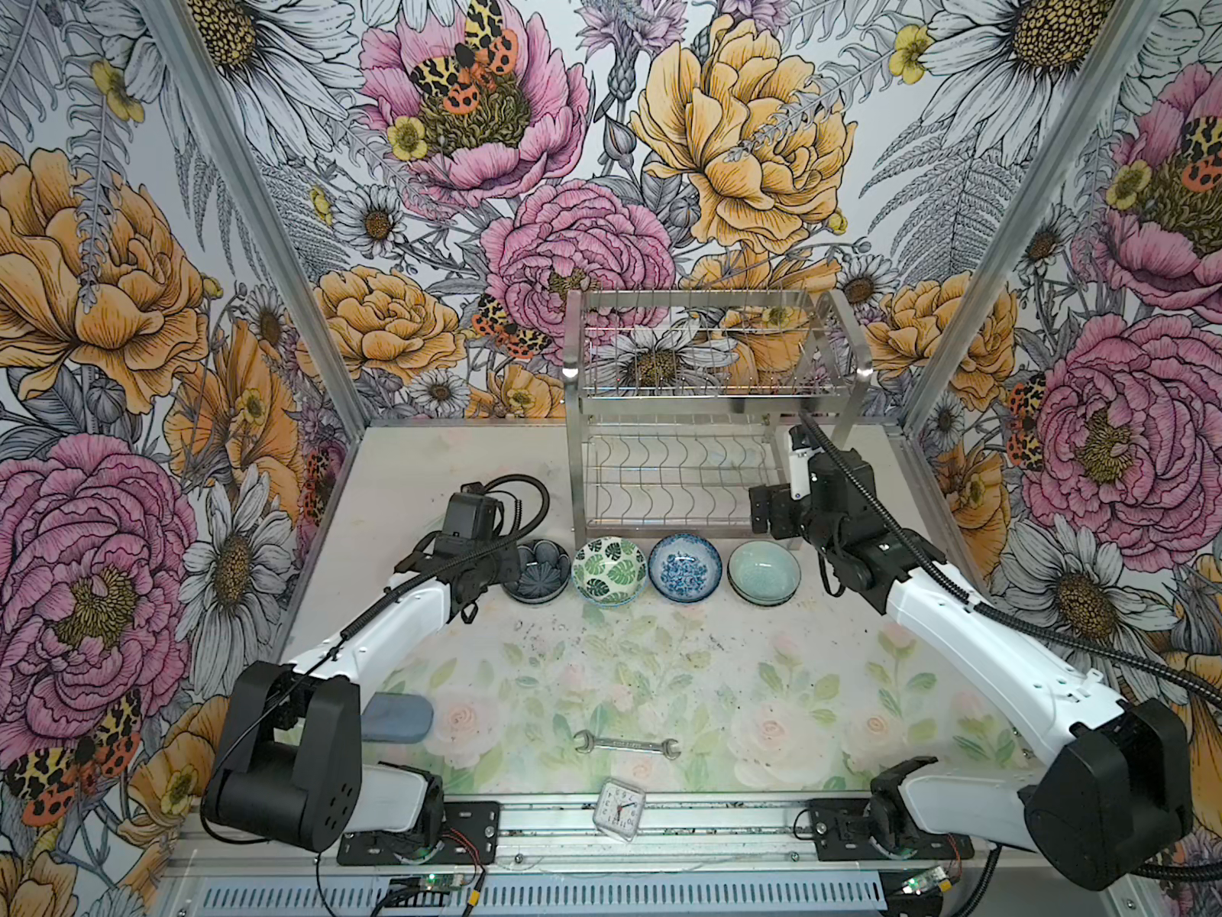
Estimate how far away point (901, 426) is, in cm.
127.3
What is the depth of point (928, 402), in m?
1.219
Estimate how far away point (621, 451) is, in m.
1.132
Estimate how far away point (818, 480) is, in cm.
63.4
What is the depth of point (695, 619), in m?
0.951
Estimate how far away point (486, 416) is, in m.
1.254
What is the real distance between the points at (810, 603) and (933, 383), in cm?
56.1
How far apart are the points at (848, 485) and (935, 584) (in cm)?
12.4
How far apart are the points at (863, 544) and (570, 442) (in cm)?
41.2
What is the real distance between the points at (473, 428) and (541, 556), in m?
0.394
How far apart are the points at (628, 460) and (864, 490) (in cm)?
61.8
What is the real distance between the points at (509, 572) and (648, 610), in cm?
26.5
